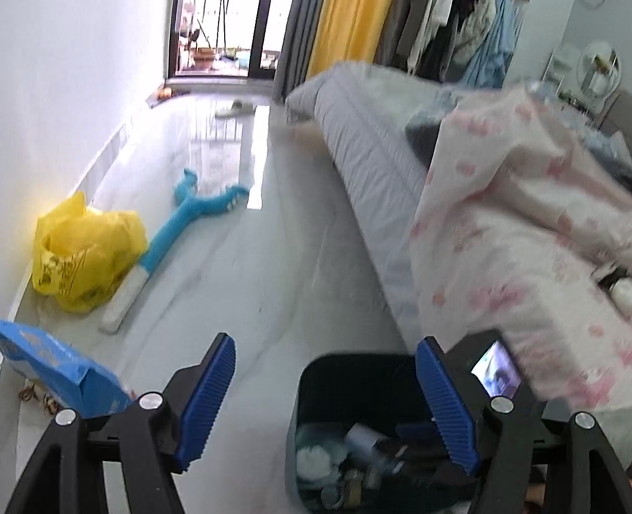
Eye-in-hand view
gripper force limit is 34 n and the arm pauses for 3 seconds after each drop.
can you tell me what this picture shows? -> a two-fingered gripper in a bedroom with a shiny pale floor, an unmade bed on the right, a dark bin of odds and ends in front, and a yellow bag, a blue bag and a long blue and white toy-like item on the left.
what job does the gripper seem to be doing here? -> it looks like it's tidying up a bedroom, maybe putting trash in the bin.
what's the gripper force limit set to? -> it's set to 34 n.
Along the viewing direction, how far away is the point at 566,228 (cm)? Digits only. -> 38.2
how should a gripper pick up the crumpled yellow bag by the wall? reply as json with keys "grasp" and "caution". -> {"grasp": "pinch a gathered fold near the top and lift slowly", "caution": "the thin plastic could tear or slip, and there may be something inside"}
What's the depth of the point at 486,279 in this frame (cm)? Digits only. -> 37.5
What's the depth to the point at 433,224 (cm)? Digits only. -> 45.9
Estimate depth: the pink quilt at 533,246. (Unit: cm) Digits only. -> 36.0
